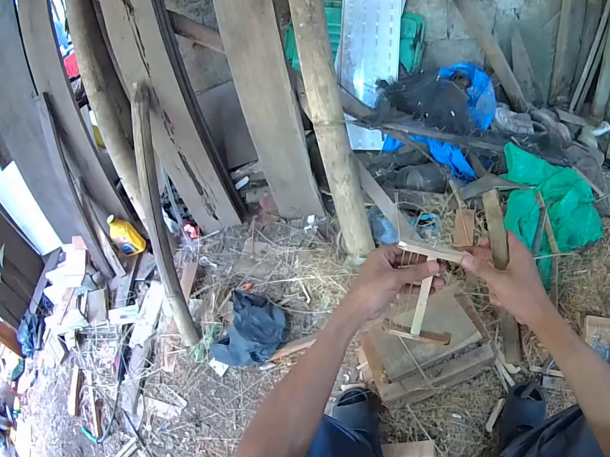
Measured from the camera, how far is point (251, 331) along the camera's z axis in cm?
92.6

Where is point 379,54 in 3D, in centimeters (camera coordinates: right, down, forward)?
(23.4, -61.7, 107.9)

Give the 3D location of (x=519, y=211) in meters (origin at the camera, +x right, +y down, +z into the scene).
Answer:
(0.579, -0.045, 0.798)

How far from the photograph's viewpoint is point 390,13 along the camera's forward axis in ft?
3.325

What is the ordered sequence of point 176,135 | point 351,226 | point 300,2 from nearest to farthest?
point 300,2
point 351,226
point 176,135

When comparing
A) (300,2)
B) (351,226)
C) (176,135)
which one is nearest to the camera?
(300,2)

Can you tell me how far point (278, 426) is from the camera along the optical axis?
30.8 centimetres

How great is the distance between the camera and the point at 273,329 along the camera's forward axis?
93.0 centimetres

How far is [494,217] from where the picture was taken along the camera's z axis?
376mm

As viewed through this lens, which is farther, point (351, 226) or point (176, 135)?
point (176, 135)

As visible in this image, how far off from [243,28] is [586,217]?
3.646 feet

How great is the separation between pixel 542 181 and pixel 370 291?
747 millimetres

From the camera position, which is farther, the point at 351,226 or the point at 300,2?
the point at 351,226

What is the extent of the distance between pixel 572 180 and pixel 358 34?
0.875 meters

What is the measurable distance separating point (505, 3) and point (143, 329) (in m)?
1.872

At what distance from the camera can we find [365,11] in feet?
3.361

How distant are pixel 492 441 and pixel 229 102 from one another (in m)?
1.440

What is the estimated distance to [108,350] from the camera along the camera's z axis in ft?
3.616

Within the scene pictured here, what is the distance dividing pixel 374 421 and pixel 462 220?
60.5 cm

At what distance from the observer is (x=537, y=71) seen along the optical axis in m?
1.127

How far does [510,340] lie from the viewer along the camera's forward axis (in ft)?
1.162

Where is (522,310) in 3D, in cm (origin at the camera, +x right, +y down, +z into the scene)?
(23.7, 9.8, 31.8)
